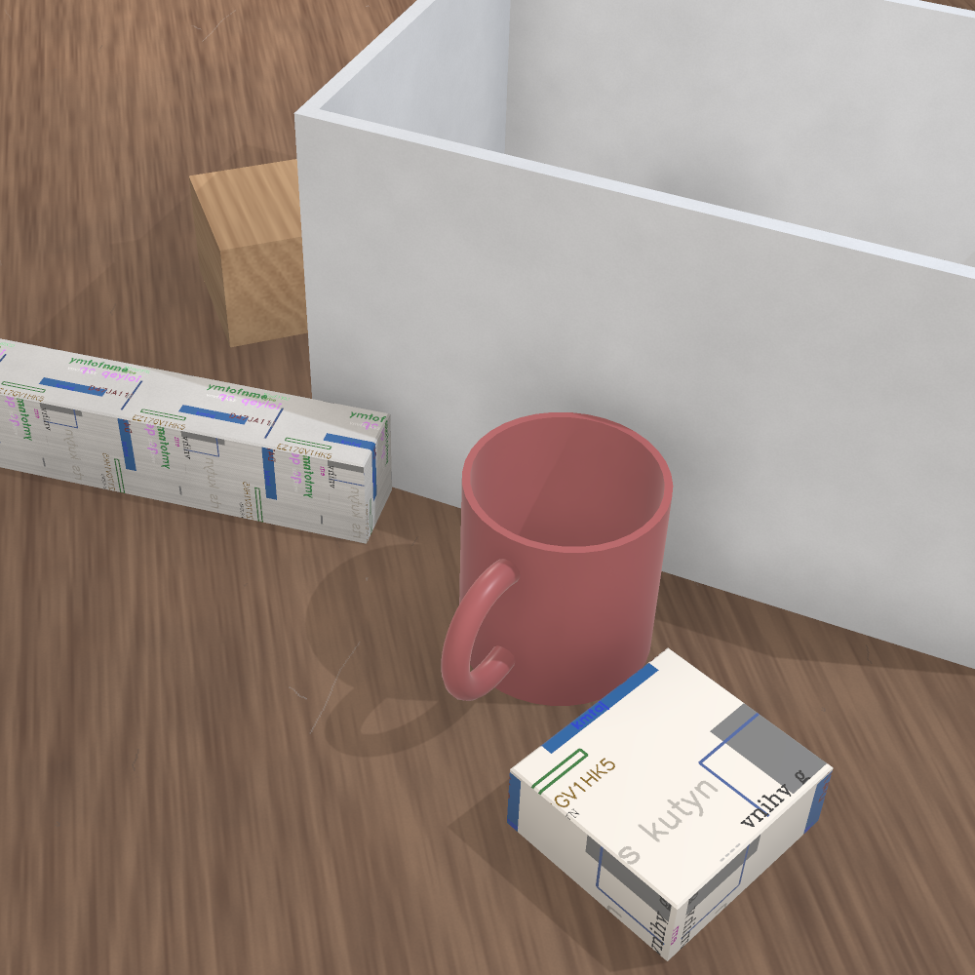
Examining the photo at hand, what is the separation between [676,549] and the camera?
2.056ft

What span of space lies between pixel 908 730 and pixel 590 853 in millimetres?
145

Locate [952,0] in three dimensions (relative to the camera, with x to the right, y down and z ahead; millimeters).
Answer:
(315, -330, 1051)

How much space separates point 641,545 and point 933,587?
0.409 ft

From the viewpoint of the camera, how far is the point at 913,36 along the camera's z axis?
657mm

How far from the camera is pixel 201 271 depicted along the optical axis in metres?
0.79

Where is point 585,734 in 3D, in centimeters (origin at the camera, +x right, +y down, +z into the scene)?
(3.4, 8.5, 53.3)

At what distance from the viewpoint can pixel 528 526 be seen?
2.030 feet

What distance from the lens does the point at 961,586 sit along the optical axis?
1.901ft

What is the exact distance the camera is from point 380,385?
2.088 ft

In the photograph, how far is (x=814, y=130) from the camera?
2.302 feet

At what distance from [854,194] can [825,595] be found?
20.8cm

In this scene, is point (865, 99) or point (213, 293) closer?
point (865, 99)

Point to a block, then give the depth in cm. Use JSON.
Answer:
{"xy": [252, 250], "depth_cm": 71.1}

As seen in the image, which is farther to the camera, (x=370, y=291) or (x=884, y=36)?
(x=884, y=36)

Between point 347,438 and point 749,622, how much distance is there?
6.97 inches

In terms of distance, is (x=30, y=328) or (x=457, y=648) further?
(x=30, y=328)

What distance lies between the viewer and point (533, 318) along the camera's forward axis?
582 mm
